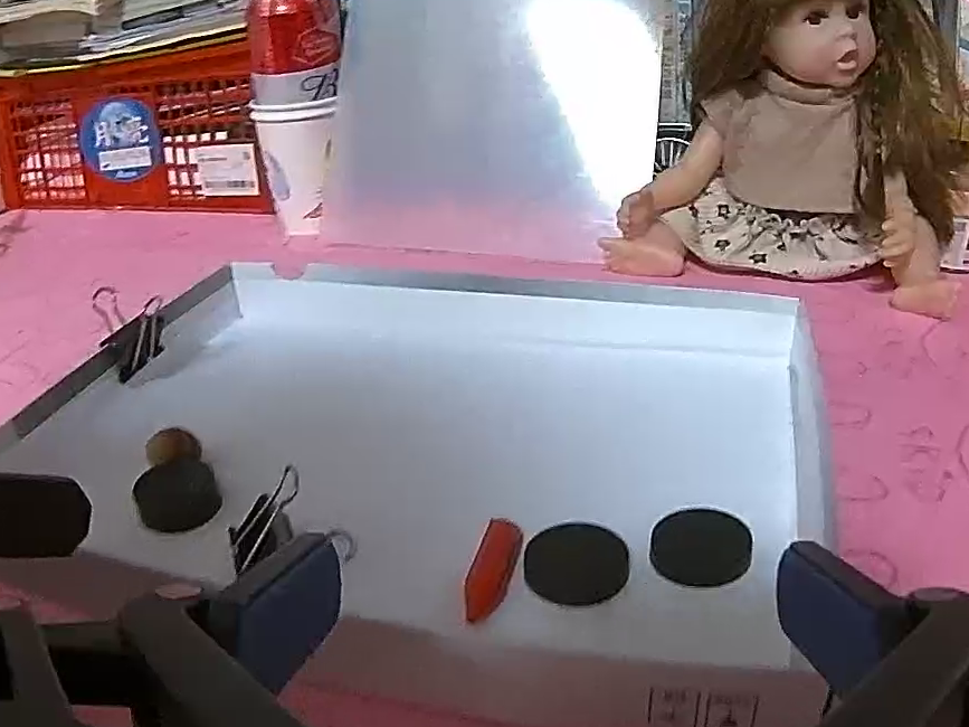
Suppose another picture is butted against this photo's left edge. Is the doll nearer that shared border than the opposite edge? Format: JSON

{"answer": "no"}

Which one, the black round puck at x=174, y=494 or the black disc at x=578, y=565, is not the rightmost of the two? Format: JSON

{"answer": "the black round puck"}

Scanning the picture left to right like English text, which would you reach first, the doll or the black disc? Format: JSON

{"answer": "the black disc"}

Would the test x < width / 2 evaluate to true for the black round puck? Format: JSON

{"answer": "yes"}

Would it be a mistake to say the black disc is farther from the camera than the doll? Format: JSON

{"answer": "yes"}

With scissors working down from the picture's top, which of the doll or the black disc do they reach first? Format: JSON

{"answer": "the doll"}

